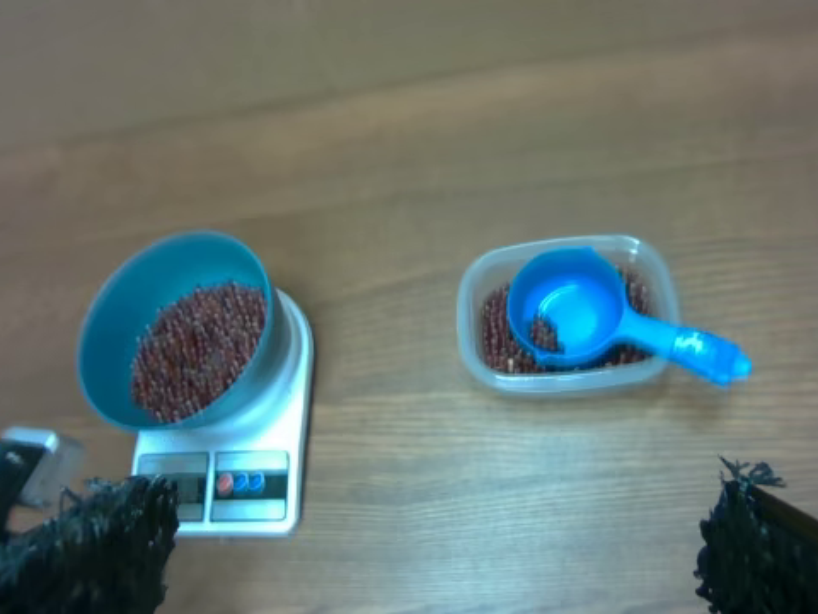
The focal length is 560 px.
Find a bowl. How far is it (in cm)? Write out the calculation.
Position in the image: (191, 261)
Edges: (173, 236), (183, 426)
Span in pixels = √((183 − 173)² + (426 − 236)²) = 190 px
Actual span ≈ 15.9 cm
Depth = focal length × actual span / span in pixels = 560 × 15.9 / 190 = 46.9 cm
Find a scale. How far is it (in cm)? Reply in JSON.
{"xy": [230, 461], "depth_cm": 46.3}
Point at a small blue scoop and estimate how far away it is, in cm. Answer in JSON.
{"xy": [566, 290], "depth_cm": 45.6}
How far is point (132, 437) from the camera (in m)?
0.511
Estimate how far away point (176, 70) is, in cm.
62.4
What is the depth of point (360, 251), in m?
0.552
